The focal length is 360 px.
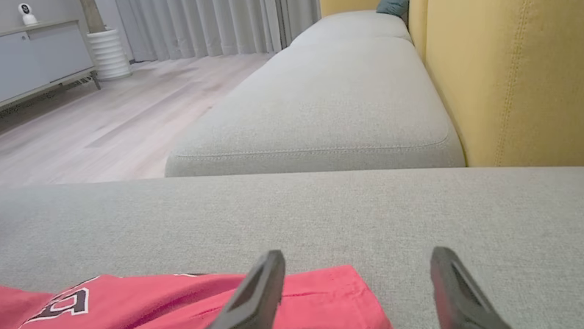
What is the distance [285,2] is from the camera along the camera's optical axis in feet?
12.22

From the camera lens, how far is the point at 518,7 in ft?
1.53

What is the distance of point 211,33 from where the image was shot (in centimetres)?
399.5

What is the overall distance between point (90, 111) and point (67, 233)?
2468mm

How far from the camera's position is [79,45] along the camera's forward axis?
3.07 m

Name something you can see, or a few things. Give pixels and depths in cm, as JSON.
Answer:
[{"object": "garment", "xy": [322, 319], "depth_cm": 19.9}]

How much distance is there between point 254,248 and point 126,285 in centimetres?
10.4

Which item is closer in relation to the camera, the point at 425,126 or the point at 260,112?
the point at 425,126

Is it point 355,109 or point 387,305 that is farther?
point 355,109

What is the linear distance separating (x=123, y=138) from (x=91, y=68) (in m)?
1.47

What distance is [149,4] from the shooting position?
402.7 cm

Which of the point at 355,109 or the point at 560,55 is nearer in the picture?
the point at 560,55

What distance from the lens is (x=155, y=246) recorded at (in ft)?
1.17

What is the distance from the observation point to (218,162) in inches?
27.06

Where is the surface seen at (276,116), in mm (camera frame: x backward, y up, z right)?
(-744, 90, -27)

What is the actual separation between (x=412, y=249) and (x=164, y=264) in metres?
0.22

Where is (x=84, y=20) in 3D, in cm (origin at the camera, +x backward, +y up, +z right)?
(-346.0, 114.6, -167.4)

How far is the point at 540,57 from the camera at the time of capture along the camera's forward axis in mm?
459
